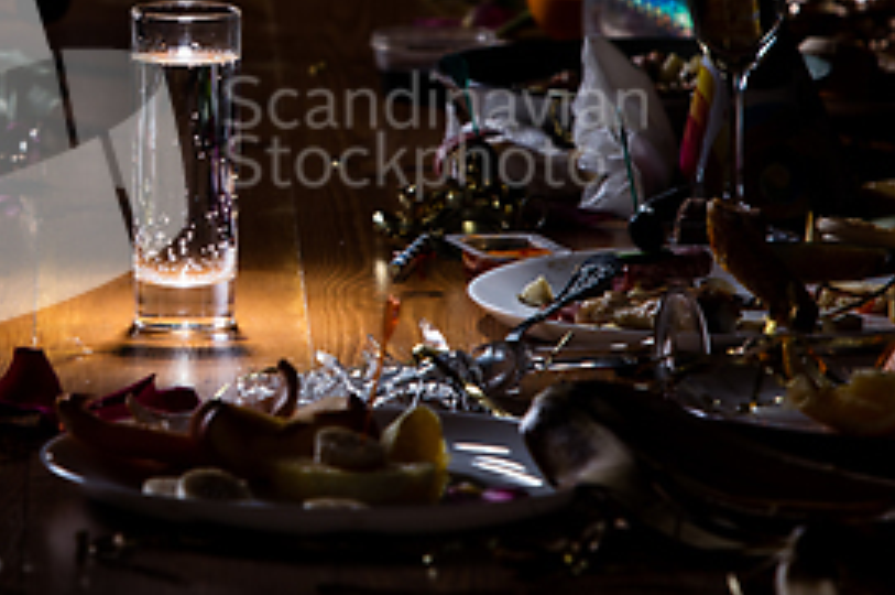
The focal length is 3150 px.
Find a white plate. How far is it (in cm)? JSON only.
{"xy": [384, 520], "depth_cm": 104.8}
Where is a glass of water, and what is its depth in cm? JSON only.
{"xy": [183, 166], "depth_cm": 125.8}
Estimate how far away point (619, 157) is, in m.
1.416
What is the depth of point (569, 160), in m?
1.431
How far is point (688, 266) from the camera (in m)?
1.261
